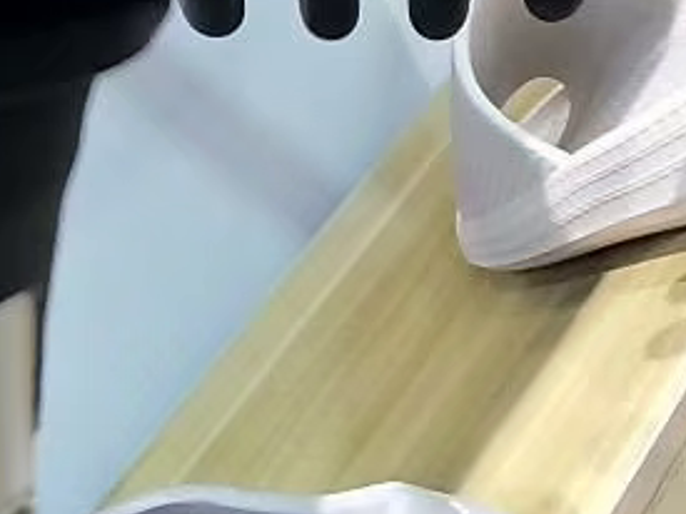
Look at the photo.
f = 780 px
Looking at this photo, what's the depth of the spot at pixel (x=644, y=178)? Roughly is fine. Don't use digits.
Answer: Seven inches
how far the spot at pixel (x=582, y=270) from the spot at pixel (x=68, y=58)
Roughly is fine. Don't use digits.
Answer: Eight inches
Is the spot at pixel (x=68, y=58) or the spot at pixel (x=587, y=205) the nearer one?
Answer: The spot at pixel (x=68, y=58)
